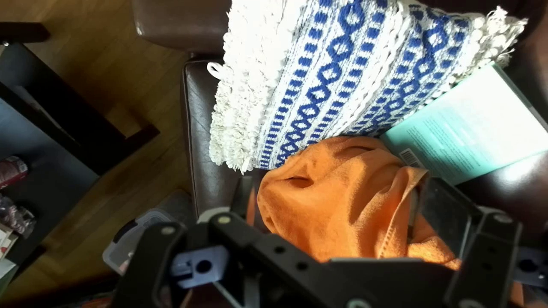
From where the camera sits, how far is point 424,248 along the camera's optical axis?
48.2 cm

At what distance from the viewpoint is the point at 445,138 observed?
0.583 metres

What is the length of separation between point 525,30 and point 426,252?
0.398 m

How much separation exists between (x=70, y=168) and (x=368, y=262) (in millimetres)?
981

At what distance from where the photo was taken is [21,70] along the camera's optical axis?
3.557ft

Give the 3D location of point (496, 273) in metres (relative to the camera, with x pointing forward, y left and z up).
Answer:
(0.082, -0.057, -0.031)

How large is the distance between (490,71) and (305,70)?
0.944 ft

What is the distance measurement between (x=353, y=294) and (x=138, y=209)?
1592 millimetres

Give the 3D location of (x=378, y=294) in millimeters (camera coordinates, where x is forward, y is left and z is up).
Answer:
(83, -27, -37)

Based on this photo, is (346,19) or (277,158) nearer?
(346,19)

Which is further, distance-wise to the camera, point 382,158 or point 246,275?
point 382,158

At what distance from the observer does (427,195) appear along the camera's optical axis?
0.154 metres

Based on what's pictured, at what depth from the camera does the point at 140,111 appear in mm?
1329

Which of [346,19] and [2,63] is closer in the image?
[346,19]

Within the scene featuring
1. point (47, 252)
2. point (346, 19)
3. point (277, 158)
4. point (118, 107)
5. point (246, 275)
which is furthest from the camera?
point (47, 252)

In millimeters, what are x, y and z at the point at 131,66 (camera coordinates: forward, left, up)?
(1268, 581, 358)

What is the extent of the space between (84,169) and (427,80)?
0.877 metres

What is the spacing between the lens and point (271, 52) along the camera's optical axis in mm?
471

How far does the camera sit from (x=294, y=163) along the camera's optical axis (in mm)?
676

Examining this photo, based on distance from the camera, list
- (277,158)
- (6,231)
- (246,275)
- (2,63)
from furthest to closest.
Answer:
(2,63) → (6,231) → (277,158) → (246,275)

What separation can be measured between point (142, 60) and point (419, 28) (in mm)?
1105

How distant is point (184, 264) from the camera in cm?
10.8

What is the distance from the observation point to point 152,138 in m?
1.275
